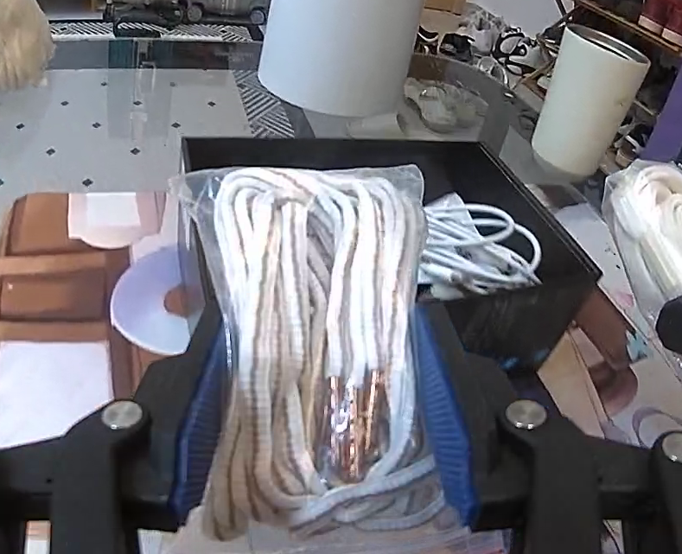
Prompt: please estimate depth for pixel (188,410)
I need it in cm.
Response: Roughly 8.6 centimetres.

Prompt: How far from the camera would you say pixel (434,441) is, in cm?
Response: About 9.8 centimetres from the camera.

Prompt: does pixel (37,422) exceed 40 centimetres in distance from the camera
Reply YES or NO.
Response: NO

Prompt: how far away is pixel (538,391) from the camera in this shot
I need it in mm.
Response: The camera is 269 millimetres from pixel (538,391).

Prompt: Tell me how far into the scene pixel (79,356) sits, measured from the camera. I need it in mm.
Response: I'd say 226 millimetres.

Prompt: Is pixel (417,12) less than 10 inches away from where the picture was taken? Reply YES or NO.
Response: NO

